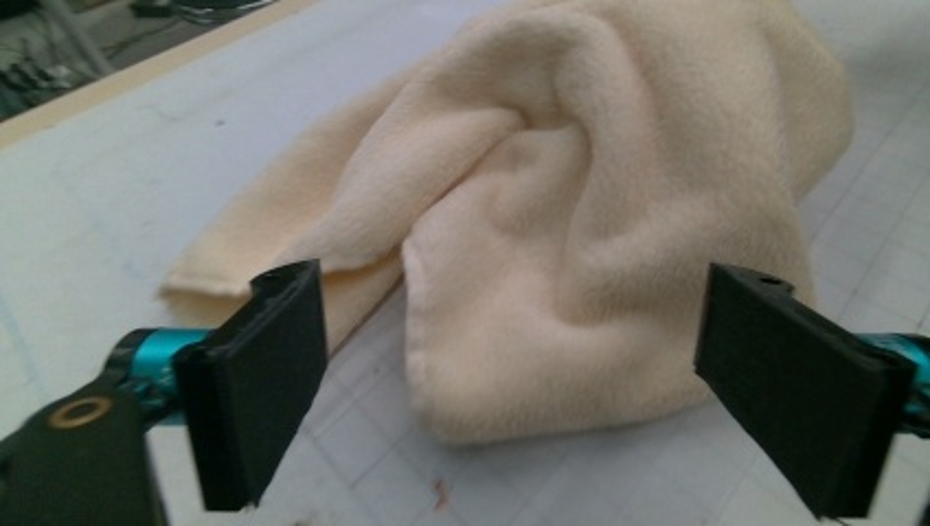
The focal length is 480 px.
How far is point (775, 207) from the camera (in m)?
0.148
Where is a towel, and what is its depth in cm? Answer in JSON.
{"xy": [613, 220], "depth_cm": 16.8}
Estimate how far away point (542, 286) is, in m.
0.182
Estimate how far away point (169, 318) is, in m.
0.218
